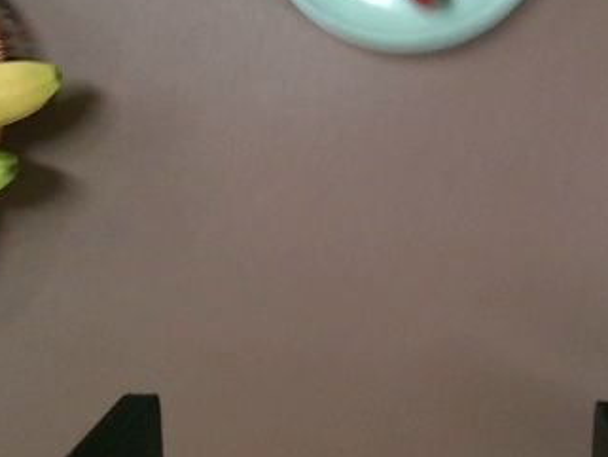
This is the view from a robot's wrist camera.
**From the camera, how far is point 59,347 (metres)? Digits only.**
0.562

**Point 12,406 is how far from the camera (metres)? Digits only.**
0.575

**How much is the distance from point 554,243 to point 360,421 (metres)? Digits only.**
0.183

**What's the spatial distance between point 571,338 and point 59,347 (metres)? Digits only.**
0.360

